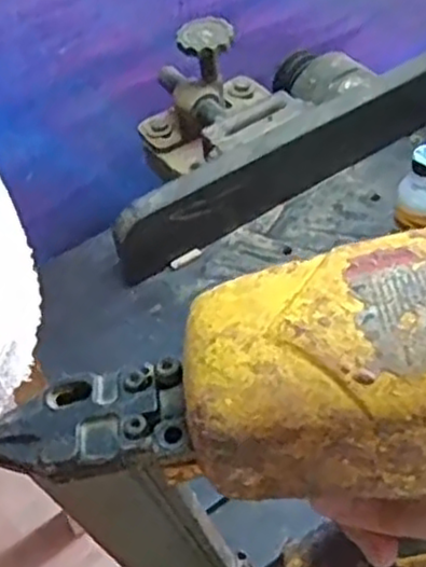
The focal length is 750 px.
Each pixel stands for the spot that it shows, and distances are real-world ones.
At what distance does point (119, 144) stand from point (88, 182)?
0.097 meters

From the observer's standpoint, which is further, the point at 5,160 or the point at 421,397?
the point at 5,160

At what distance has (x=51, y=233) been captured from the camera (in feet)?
4.755

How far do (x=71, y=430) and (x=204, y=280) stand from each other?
73.9 cm

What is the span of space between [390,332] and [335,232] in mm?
812

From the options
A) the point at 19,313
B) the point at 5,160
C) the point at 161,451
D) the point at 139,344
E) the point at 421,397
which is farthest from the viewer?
the point at 5,160

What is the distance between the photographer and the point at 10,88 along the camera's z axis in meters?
1.270

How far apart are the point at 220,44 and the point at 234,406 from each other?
886mm

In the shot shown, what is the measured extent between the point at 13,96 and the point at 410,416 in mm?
1221

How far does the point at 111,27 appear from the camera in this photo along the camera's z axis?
1246 mm

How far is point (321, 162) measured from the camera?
3.408ft

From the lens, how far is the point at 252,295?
0.673 feet

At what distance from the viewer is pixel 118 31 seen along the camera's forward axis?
1.255m

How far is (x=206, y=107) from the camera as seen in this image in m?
1.061

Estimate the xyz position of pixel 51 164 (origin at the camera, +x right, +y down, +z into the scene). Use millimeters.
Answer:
(-296, -219, 1376)

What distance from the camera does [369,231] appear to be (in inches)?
38.03

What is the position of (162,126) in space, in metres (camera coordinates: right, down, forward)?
(-0.077, -0.239, 1.136)

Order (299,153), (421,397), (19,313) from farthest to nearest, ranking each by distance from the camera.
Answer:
(299,153) → (19,313) → (421,397)

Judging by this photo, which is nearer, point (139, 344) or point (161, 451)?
point (161, 451)

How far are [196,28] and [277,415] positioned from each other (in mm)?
919

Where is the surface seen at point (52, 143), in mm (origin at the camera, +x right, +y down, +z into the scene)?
(-289, -253, 1353)

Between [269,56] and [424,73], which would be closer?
[424,73]

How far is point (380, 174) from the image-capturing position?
1.053 metres
